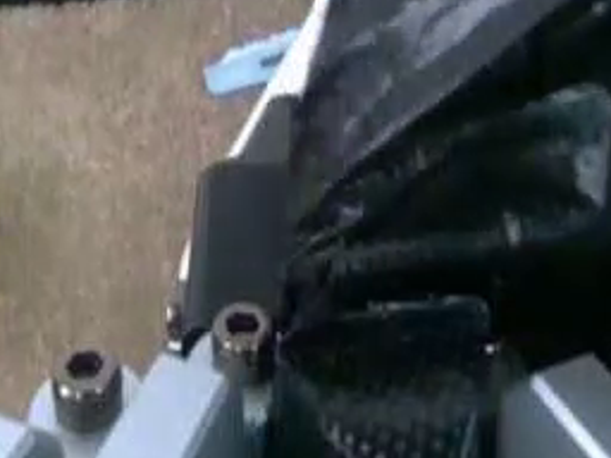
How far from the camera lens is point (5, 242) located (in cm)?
46.2

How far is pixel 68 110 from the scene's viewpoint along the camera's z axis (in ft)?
1.637

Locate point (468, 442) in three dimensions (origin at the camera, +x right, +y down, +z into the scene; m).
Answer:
(0.018, 0.018, 0.091)

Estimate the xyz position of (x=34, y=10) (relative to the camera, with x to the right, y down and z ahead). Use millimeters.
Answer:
(-190, -115, 520)

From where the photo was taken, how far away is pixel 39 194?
0.477 meters

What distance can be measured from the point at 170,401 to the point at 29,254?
0.409m

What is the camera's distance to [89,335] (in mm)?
453

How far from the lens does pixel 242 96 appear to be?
523 mm

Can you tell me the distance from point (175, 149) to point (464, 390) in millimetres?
426

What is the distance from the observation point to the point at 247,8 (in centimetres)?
54.8

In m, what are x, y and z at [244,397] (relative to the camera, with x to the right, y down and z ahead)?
(-0.008, 0.015, 0.096)

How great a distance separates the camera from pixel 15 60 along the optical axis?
50.5 centimetres

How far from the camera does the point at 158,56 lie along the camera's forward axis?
20.67 inches

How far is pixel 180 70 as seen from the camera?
0.524 metres
